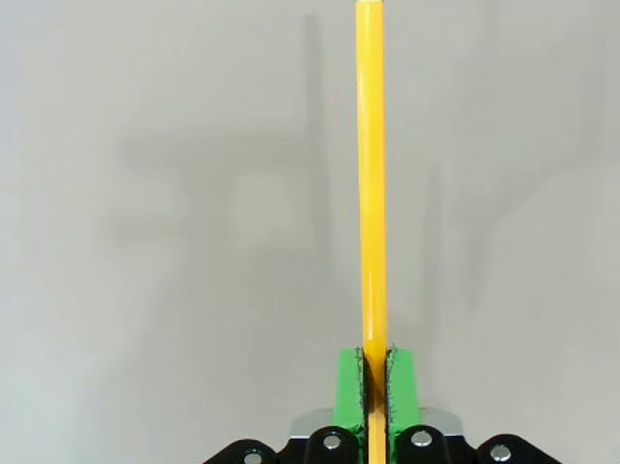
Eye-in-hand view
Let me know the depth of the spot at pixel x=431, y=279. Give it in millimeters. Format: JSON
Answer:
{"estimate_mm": 223}
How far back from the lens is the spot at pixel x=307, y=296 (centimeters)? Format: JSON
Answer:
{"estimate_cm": 22.6}
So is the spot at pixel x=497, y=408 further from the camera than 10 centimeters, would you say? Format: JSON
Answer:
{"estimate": true}
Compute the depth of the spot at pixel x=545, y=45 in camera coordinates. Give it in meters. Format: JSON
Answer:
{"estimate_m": 0.195}
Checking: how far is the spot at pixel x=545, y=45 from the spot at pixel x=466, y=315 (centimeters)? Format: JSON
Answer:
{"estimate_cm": 12.8}
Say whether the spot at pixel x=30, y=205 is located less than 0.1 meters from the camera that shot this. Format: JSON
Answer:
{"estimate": false}
